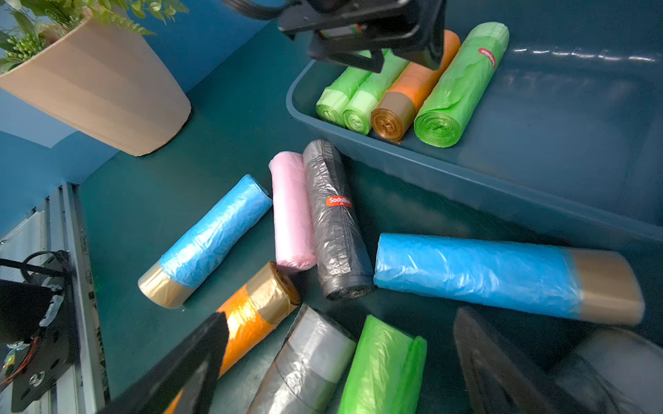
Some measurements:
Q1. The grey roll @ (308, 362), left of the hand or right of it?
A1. Left

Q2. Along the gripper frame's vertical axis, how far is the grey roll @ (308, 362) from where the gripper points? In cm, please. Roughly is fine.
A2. Down by 8 cm

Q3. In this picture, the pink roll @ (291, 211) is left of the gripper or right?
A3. Left

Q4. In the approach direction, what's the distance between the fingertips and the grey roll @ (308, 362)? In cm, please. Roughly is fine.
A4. 4 cm

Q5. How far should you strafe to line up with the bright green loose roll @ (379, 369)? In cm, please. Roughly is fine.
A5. Right by 3 cm

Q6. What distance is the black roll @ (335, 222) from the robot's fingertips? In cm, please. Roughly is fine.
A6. 12 cm

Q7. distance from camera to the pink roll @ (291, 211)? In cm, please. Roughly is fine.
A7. 24 cm

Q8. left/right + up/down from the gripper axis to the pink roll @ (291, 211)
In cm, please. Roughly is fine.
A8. Left by 5 cm, then down by 3 cm

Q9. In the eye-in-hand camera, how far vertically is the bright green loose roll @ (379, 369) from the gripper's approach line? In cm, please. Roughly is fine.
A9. Down by 7 cm

